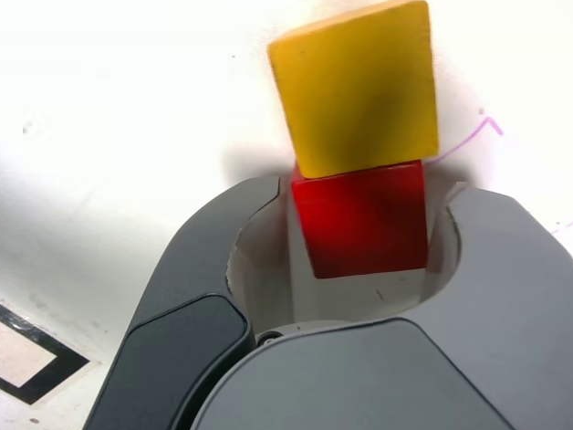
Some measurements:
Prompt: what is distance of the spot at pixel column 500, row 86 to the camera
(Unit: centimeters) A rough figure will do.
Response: Roughly 13 cm.

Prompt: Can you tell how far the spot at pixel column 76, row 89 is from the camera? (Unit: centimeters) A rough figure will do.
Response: Roughly 15 cm.

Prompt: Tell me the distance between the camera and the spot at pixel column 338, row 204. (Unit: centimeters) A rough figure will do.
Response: Roughly 11 cm.

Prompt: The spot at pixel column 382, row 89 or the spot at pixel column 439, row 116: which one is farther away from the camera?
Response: The spot at pixel column 439, row 116.

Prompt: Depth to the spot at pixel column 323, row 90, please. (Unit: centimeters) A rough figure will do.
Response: Roughly 10 cm.

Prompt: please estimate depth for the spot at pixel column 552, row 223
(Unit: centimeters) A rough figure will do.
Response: Roughly 15 cm.

